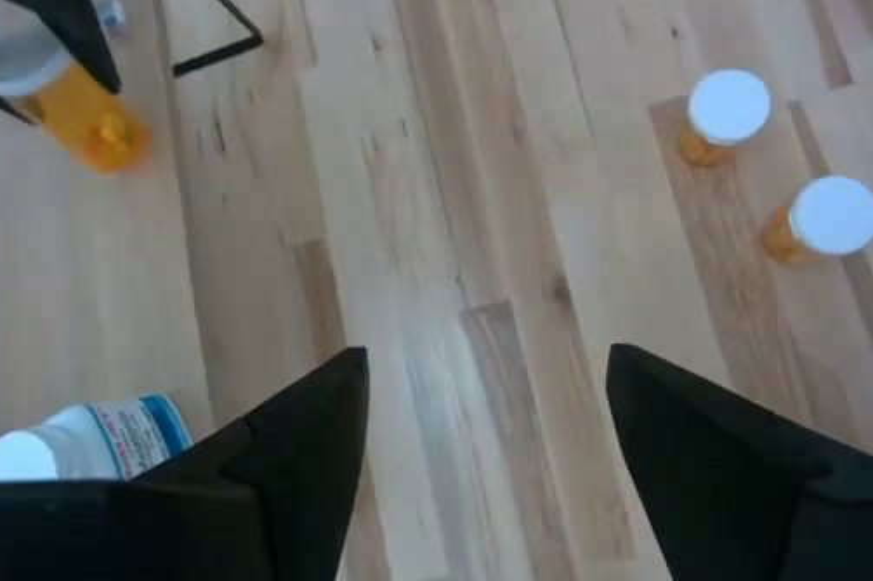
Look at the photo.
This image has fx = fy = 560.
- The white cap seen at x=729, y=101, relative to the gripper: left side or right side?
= right
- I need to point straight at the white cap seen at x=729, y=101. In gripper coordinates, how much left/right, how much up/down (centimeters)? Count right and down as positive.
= [16.7, -3.9]
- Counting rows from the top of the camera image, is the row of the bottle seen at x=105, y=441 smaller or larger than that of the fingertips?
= larger
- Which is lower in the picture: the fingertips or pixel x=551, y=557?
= pixel x=551, y=557
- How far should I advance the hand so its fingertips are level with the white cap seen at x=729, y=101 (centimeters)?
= 25.9
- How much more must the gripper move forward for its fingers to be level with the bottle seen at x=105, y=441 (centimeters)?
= 10.4
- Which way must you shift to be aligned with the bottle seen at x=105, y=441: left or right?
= left
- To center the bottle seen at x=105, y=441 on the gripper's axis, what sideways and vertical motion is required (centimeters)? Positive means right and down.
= [-15.3, 9.3]
